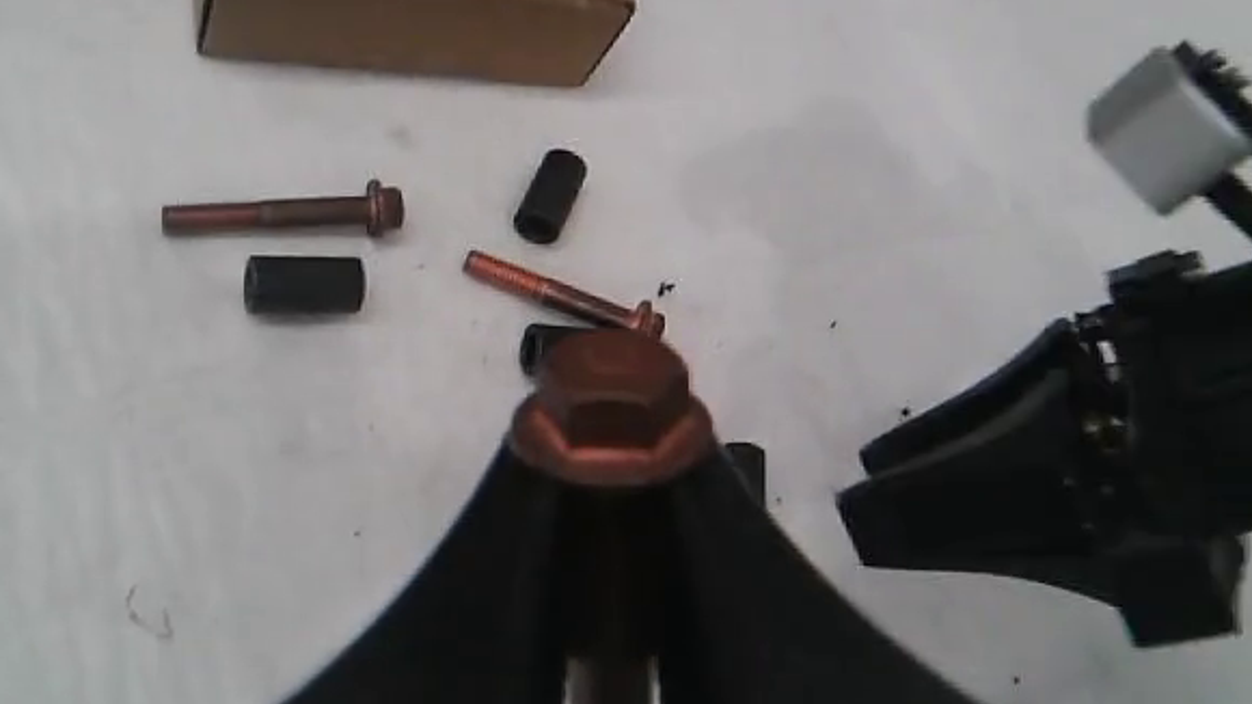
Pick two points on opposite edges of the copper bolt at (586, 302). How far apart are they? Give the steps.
Physical size ≈ 7.4 cm
Edge pixels: (466, 267), (664, 325)
Size in the image = sqrt((664 - 466)^2 + (325 - 267)^2) = 206 px
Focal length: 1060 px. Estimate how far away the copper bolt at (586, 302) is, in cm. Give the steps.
Distance from the camera = focal length * physical size / size in the image = 1060 * 7.4 / 206 = 38.1 cm
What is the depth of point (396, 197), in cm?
35.2
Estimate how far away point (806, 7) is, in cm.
53.3
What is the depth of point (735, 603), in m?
0.080
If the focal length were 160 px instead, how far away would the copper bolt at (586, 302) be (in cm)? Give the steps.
Distance from the camera = focal length * physical size / size in the image = 160 * 7.4 / 206 = 5.7 cm
